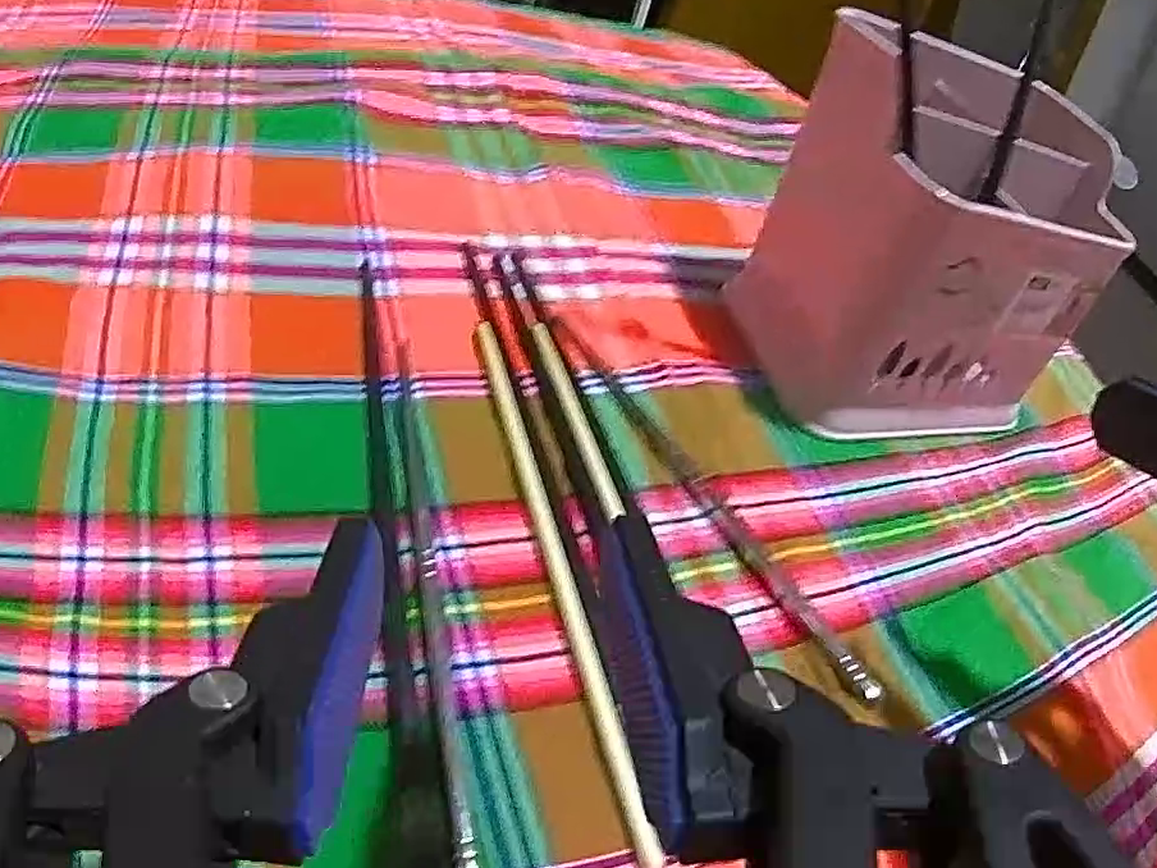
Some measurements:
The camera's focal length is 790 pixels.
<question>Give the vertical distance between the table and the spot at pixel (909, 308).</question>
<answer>2.4 in</answer>
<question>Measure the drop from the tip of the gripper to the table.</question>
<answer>2.9 in</answer>
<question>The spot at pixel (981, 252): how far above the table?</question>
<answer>3.6 in</answer>
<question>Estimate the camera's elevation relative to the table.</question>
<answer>7.2 in</answer>
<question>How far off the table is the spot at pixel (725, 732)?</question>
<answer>4.3 in</answer>
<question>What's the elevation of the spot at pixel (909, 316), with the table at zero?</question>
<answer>2.3 in</answer>
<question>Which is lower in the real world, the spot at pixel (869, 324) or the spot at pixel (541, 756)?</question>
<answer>the spot at pixel (541, 756)</answer>
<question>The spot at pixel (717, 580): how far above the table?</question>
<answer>0.0 in</answer>
